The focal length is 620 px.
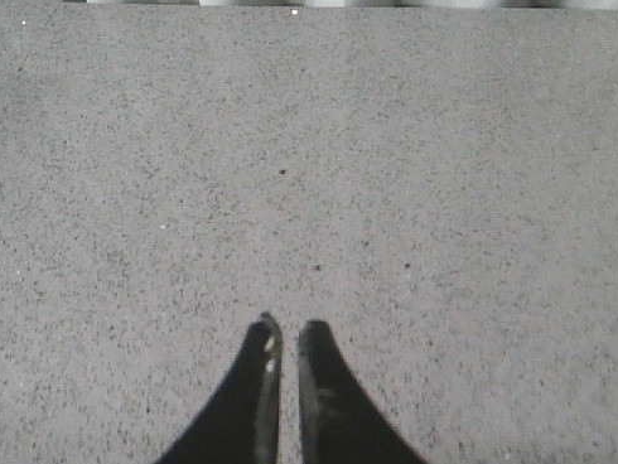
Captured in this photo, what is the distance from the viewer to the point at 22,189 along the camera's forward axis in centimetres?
46.5

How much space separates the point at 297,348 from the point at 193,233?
13.51 inches

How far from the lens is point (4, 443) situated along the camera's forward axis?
356 millimetres

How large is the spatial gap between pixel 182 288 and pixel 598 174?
299 millimetres

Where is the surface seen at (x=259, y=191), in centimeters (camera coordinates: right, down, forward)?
(-3.7, -3.0, 45.4)

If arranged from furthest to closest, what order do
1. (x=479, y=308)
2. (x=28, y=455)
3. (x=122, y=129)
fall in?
(x=122, y=129) > (x=479, y=308) > (x=28, y=455)

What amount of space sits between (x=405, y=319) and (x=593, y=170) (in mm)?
181

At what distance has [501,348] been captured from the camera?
0.374 m

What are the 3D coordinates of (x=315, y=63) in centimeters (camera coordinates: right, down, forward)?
(0.6, -14.7, 53.3)

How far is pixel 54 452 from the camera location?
0.351m

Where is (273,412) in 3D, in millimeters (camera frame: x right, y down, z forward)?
(-5, 26, 91)

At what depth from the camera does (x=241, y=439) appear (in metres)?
0.077

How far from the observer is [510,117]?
481mm

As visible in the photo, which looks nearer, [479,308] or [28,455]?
[28,455]

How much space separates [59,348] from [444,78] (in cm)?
35.6

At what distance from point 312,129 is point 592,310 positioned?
23.4 centimetres

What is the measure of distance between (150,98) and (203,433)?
1.561ft

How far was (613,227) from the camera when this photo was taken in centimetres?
41.8

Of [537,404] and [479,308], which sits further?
[479,308]

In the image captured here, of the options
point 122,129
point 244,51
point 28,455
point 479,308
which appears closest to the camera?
point 28,455

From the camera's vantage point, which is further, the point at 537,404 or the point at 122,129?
the point at 122,129

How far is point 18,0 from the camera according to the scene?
61.3 cm

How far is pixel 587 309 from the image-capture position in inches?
15.19
